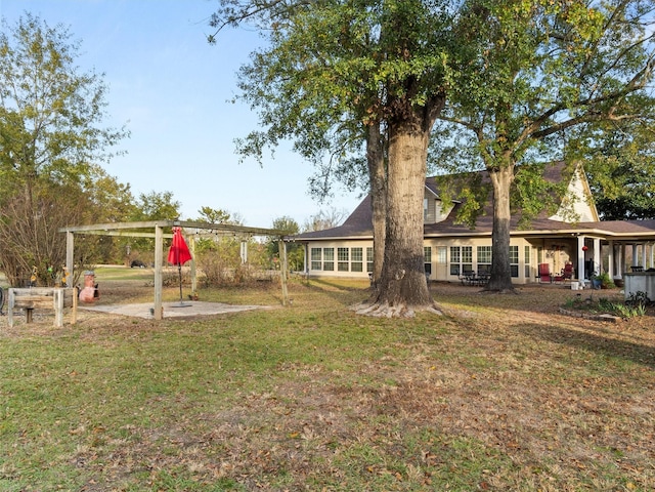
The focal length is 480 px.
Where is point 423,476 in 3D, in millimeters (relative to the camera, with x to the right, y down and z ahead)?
(660, 1585, 3342)

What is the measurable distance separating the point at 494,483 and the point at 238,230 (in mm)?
9876

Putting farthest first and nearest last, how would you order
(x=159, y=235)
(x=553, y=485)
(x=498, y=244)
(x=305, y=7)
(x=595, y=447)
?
(x=498, y=244)
(x=305, y=7)
(x=159, y=235)
(x=595, y=447)
(x=553, y=485)

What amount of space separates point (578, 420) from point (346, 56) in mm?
7844

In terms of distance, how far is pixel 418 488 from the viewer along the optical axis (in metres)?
3.17

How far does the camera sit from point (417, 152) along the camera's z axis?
10.7 metres

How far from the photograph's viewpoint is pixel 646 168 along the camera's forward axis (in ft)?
54.5

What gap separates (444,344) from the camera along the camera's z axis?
7.76 m

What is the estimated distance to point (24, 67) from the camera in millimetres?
16484

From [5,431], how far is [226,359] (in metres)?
2.97

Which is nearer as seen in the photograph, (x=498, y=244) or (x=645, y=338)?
(x=645, y=338)

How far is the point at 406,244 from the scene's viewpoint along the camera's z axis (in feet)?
35.1

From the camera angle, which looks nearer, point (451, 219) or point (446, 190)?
point (446, 190)

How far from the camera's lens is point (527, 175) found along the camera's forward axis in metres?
18.5

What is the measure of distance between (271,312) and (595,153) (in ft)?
47.3

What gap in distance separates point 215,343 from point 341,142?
40.2 ft

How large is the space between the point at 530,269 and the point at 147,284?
18462mm

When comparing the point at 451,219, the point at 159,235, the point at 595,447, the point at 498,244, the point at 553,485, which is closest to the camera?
the point at 553,485

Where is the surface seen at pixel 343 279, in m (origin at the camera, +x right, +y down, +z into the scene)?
(0.94, 1.98, 28.83)

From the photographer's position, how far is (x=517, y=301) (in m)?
15.1

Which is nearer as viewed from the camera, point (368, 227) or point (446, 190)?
point (446, 190)

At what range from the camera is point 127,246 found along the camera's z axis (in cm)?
4116

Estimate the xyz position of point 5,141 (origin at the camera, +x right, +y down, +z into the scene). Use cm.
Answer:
(-1053, -340, 1585)
